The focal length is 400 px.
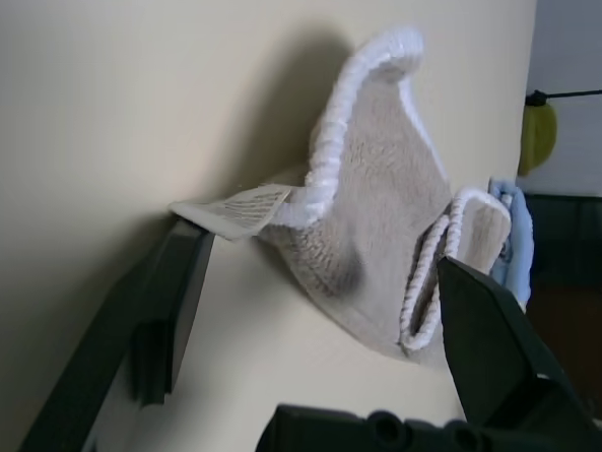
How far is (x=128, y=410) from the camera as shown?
2.88 inches

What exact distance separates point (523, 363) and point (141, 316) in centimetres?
7.5

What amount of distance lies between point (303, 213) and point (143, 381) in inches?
2.29

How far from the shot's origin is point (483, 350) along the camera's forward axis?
0.095 m

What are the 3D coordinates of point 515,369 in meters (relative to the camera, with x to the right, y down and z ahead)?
(0.045, 0.030, 0.083)

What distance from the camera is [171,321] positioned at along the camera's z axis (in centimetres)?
7.4

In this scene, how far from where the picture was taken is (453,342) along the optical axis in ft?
0.358

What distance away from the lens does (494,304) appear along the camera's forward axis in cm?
9.4

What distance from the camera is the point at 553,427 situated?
0.246 feet

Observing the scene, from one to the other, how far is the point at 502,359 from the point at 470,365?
0.013 m

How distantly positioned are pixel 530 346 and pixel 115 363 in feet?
0.263

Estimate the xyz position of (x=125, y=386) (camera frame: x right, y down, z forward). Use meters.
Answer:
(-0.030, 0.027, 0.069)

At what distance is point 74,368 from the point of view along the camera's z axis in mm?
63

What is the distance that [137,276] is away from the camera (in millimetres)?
81
